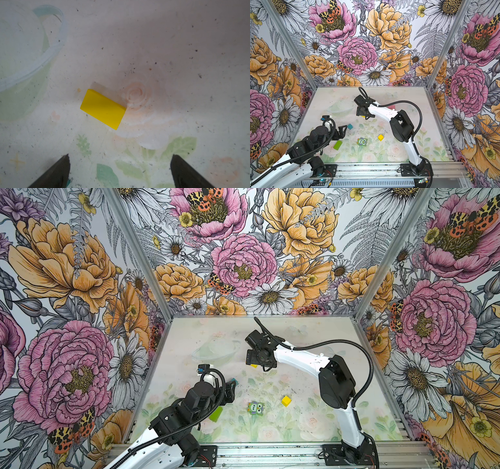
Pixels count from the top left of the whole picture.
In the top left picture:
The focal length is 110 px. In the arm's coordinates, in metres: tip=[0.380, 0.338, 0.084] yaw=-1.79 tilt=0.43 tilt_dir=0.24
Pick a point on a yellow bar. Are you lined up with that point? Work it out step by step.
Yellow bar: at (103, 109)
Where the gripper would land: (128, 131)
Error right in the image ≈ -0.034 m
Error up in the image ≈ 0.032 m
Image right, in the arm's axes = (cos(yaw), sin(yaw)) = (cos(-1.79), sin(-1.79)) = (-0.217, -0.976)
Image up, in the arm's axes = (-sin(yaw), cos(yaw)) = (0.976, -0.217)
Move = error right × image right + error up × image up = -0.034 × (-0.217, -0.976) + 0.032 × (0.976, -0.217) = (0.039, 0.026) m
Goal = tip + move = (0.380, 0.338) + (0.039, 0.026) = (0.419, 0.364) m
Distance to move = √(0.039² + 0.026²) = 0.047 m
Lined up (within 0.02 m)? 0.047 ≥ 0.02, so no
